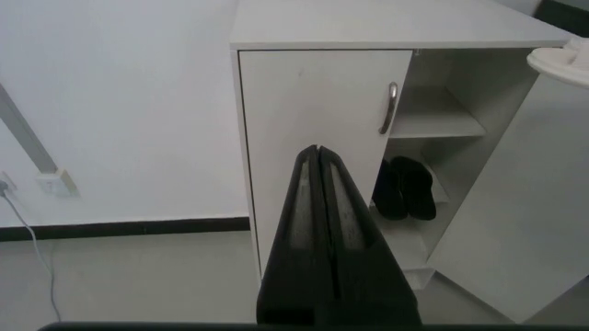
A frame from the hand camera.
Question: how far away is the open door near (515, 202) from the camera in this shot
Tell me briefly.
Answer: The open door near (515, 202) appears at a camera distance of 22.0 inches.

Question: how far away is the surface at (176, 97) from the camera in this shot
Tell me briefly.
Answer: The surface at (176, 97) appears at a camera distance of 26.8 inches.

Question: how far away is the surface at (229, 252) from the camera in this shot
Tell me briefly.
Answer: The surface at (229, 252) appears at a camera distance of 37.7 inches.

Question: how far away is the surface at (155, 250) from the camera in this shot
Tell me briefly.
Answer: The surface at (155, 250) appears at a camera distance of 37.6 inches.

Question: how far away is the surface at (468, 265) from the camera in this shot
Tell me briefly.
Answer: The surface at (468, 265) appears at a camera distance of 27.7 inches.

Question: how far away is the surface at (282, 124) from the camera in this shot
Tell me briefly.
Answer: The surface at (282, 124) appears at a camera distance of 17.1 inches.

